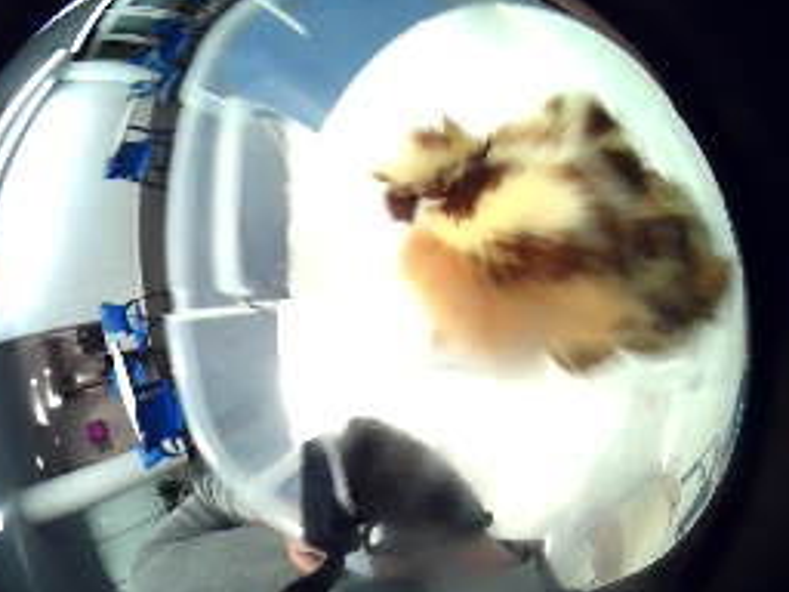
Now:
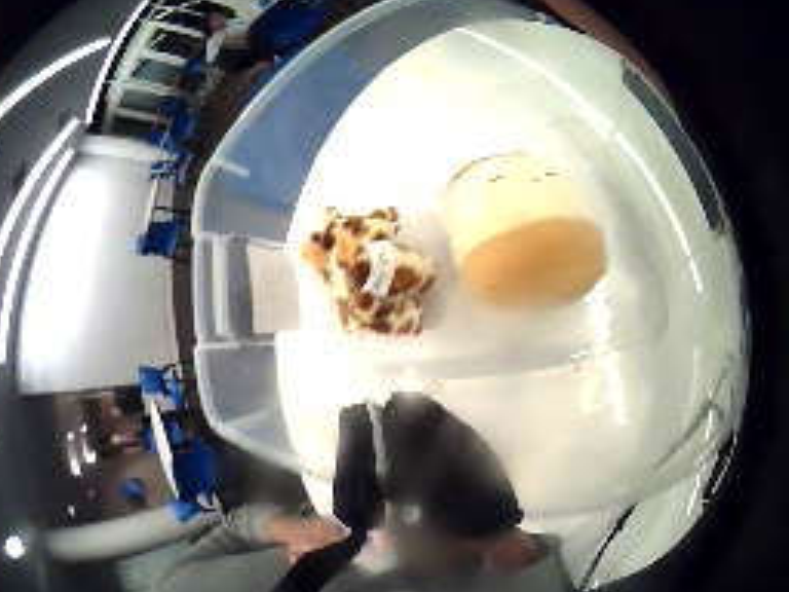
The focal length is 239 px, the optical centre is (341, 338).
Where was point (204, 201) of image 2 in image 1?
[220, 52]
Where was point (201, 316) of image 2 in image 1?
[186, 249]
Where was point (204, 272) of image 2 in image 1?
[199, 163]
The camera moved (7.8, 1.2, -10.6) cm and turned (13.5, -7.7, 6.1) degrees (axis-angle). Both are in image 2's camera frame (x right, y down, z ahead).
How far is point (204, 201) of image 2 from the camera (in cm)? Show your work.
Same point in image 1: (220, 52)
Lens distortion: too large to triangulate
Depth ≈ 22.4 cm
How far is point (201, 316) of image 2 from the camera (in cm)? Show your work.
Same point in image 1: (186, 249)
Lens distortion: too large to triangulate
Depth ≈ 21.6 cm
